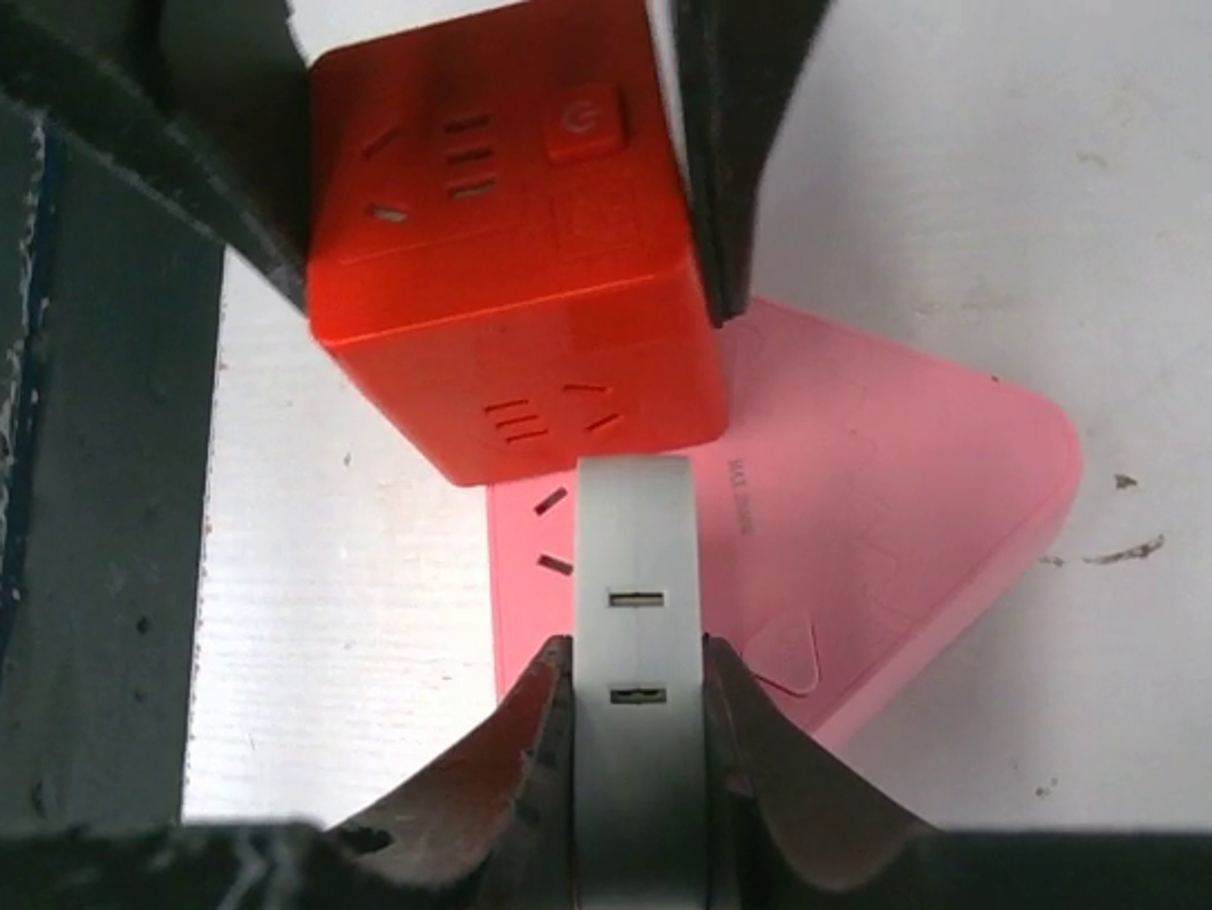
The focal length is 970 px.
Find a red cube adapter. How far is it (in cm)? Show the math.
Position in the image: (508, 314)
Opposite edges: (309, 285), (686, 207)
Size in pixels = √((686 − 309)² + (285 − 207)²) = 385 px
True size ≈ 5.8 cm
Depth = focal length × true size ÷ size in pixels = 970 × 5.8 ÷ 385 = 14.6 cm
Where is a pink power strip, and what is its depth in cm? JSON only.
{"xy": [891, 468], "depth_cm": 18.1}
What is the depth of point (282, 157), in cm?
14.5
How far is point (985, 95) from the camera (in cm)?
23.3
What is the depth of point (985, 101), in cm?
23.3
